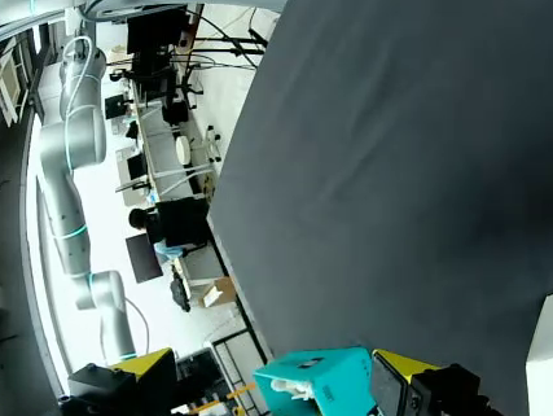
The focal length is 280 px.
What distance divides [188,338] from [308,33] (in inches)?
130.69

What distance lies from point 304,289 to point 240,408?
8.081ft

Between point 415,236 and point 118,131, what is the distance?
463.4 centimetres

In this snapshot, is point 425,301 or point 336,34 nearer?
point 425,301

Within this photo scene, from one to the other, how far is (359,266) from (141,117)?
430.6 cm

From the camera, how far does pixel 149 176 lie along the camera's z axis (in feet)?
10.319

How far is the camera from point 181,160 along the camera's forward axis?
9.436 ft

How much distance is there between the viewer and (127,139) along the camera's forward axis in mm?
3926

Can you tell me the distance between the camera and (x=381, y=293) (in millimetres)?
448

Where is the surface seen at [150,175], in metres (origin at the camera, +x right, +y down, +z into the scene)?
(-1.541, -0.443, 3.131)

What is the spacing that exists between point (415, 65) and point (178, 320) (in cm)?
339.8

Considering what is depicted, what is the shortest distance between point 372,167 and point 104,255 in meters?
3.570

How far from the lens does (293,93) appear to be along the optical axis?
53.9 cm

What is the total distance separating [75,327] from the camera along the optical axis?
2452 millimetres

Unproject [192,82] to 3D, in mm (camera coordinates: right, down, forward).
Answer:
(-1122, -1758, 3354)

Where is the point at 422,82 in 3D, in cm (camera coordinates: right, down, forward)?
(19.4, -17.7, 30.4)

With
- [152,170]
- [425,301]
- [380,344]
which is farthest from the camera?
[152,170]

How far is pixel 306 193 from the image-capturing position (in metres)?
0.583

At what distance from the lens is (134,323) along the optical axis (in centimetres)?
276.5

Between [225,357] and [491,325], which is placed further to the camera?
[225,357]

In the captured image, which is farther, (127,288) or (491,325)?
(127,288)

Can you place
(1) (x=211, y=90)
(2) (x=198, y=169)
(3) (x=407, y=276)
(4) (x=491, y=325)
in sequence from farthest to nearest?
1. (2) (x=198, y=169)
2. (1) (x=211, y=90)
3. (3) (x=407, y=276)
4. (4) (x=491, y=325)

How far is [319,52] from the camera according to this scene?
1.465ft
